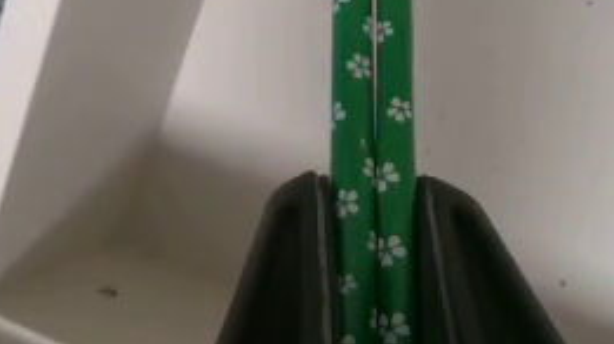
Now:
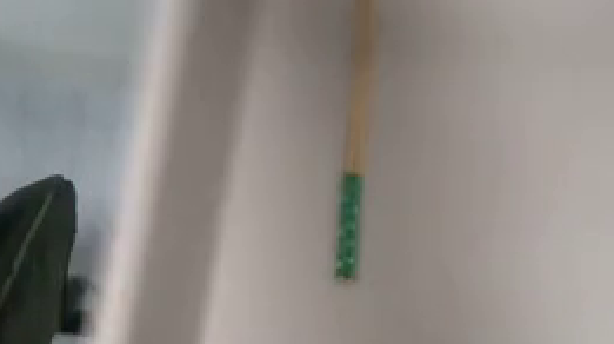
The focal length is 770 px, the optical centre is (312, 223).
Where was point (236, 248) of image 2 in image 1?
out of view
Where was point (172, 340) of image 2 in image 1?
[136, 61]
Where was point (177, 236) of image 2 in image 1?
out of view
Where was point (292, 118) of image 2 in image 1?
out of view
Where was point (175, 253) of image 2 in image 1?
out of view
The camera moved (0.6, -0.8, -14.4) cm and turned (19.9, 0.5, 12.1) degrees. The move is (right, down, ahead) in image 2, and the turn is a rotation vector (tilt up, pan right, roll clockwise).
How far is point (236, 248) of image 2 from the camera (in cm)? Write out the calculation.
In image 1: out of view, so can't triangulate
Depth ≈ 54.7 cm
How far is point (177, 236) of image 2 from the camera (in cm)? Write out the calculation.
In image 1: out of view, so can't triangulate
Depth ≈ 47.7 cm
